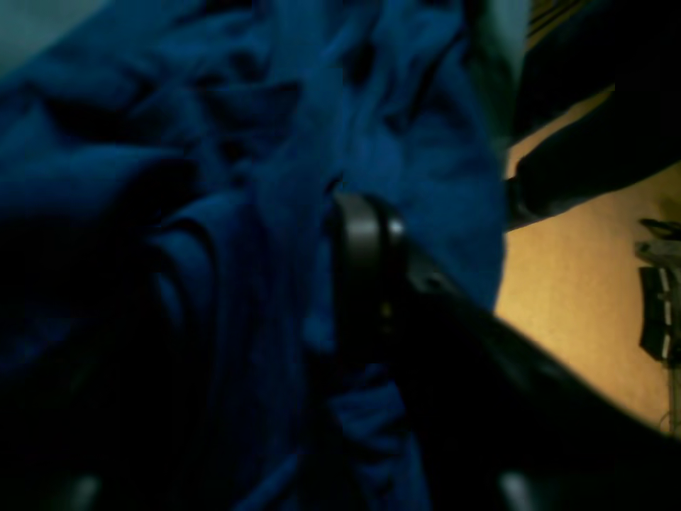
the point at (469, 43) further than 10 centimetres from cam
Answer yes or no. yes
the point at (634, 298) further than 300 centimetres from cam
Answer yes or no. no
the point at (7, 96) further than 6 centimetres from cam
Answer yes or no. yes
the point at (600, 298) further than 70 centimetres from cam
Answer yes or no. yes
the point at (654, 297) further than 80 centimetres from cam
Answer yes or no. yes
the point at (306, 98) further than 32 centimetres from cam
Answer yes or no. no
